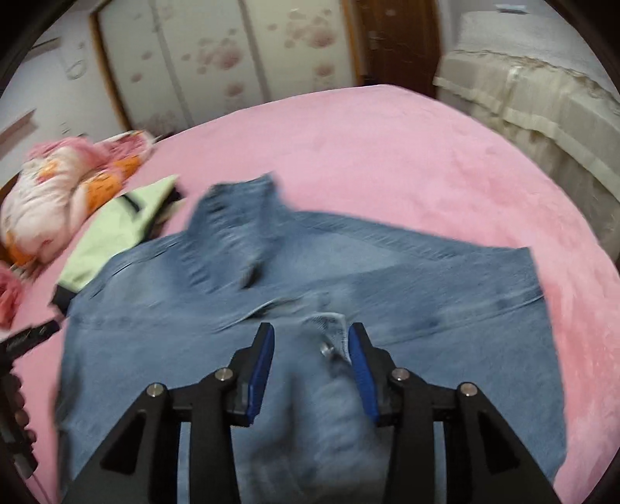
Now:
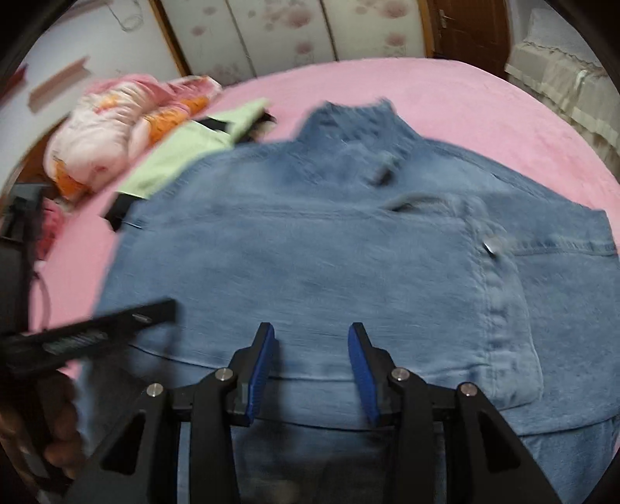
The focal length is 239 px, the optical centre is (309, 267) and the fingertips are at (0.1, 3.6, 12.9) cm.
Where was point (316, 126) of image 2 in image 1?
[203, 217]
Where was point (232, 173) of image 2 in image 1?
[139, 273]
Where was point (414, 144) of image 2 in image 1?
[289, 227]
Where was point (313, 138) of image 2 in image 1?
[200, 232]
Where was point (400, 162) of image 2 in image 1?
[272, 252]
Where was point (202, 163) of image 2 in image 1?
[115, 263]
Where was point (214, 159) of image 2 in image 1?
[124, 259]
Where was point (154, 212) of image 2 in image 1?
[86, 311]
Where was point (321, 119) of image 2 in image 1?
[208, 208]
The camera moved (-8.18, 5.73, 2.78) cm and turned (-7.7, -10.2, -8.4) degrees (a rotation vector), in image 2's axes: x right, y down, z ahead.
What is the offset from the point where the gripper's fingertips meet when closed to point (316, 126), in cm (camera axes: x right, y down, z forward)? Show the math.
Same point in image 1: (203, 217)
Lens distortion: too large to triangulate
Estimated depth ≈ 26.2 cm
Right of the camera ≈ 0.9 cm
Down from the camera ≈ -17.8 cm
Offset = (right, down, depth) - fingertips = (0.9, -17.8, 26.2) - (0.1, 3.6, 12.9) = (0.8, -21.4, 13.3) cm
Would the fingertips close on that exact spot? no
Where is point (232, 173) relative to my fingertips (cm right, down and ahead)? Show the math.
Same point in image 1: (139, 273)
Lens distortion: too large to triangulate
Estimated depth ≈ 25.5 cm
Right of the camera ≈ -9.1 cm
Down from the camera ≈ -11.1 cm
Offset = (right, down, depth) - fingertips = (-9.1, -11.1, 25.5) - (0.1, 3.6, 12.9) = (-9.2, -14.7, 12.6) cm
Would the fingertips close on that exact spot? no
